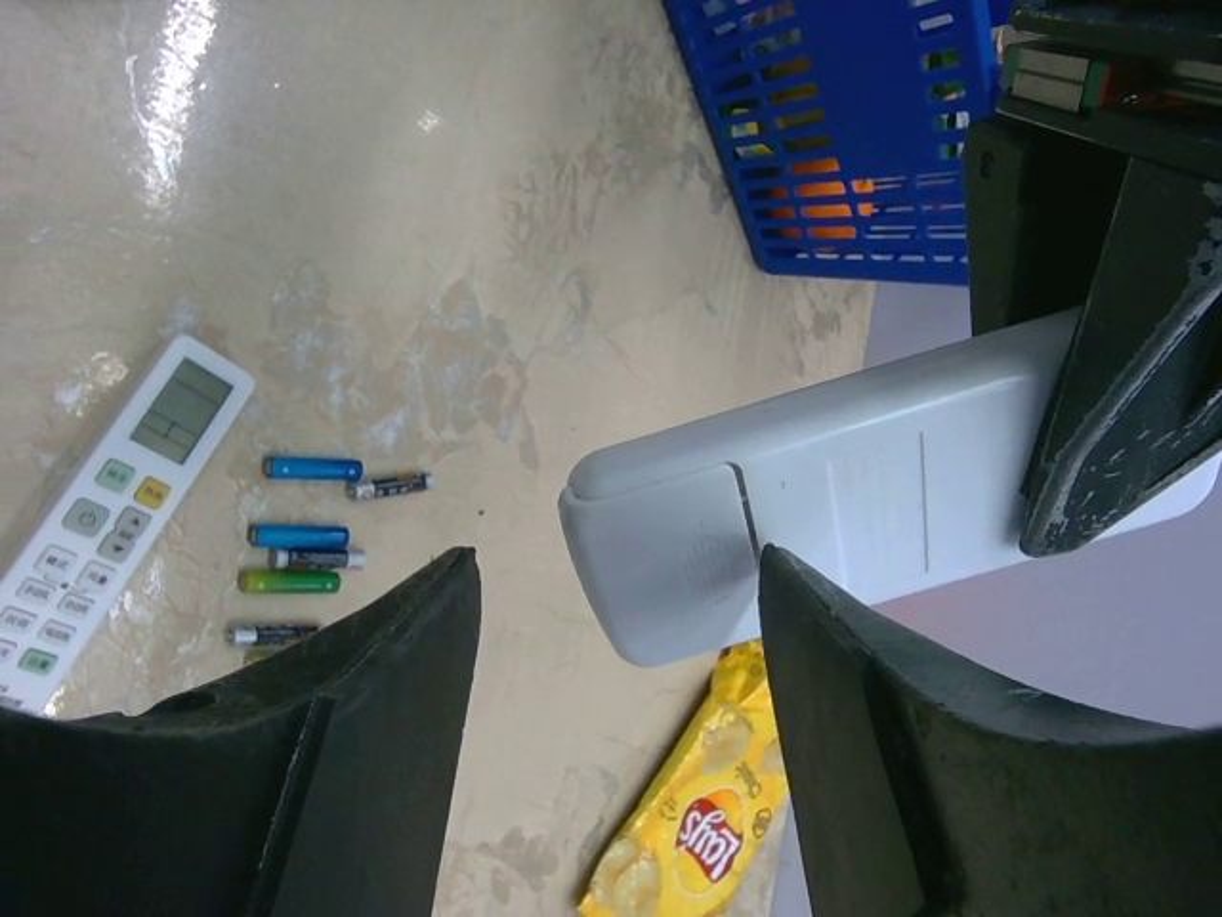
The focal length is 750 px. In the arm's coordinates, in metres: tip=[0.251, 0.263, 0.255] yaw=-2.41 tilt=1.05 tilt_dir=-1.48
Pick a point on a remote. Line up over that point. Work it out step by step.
Remote: at (104, 524)
Where the gripper would land: (616, 559)
Error right in the image ≈ -0.044 m
Error up in the image ≈ -0.016 m (measured parallel to the ground, though from here the point appears above the landing spot)
Image right, in the arm's axes = (cos(yaw), sin(yaw)) = (cos(-2.41), sin(-2.41)) = (-0.744, -0.668)
Image up, in the arm's axes = (-sin(yaw), cos(yaw)) = (0.668, -0.744)
Move = error right × image right + error up × image up = -0.044 × (-0.744, -0.668) + (-0.016) × (0.668, -0.744) = (0.022, 0.041) m
Goal = tip + move = (0.251, 0.263) + (0.022, 0.041) = (0.273, 0.304) m
Length of the move = √(0.022² + 0.041²) = 0.047 m
Lined up before moving (within 0.02 m)? 0.047 ≥ 0.02, so no
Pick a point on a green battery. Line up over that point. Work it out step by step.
Green battery: at (252, 581)
Where the gripper would land: (616, 559)
Error right in the image ≈ 0.013 m (measured parallel to the ground, though from here the point appears left of the landing spot)
Error up in the image ≈ -0.050 m
Image right, in the arm's axes = (cos(yaw), sin(yaw)) = (cos(-2.41), sin(-2.41)) = (-0.744, -0.668)
Image up, in the arm's axes = (-sin(yaw), cos(yaw)) = (0.668, -0.744)
Move = error right × image right + error up × image up = 0.013 × (-0.744, -0.668) + (-0.050) × (0.668, -0.744) = (-0.043, 0.029) m
Goal = tip + move = (0.251, 0.263) + (-0.043, 0.029) = (0.208, 0.292) m
Length of the move = √((-0.043)² + 0.029²) = 0.052 m
Lined up before moving (within 0.02 m)? 0.052 ≥ 0.02, so no
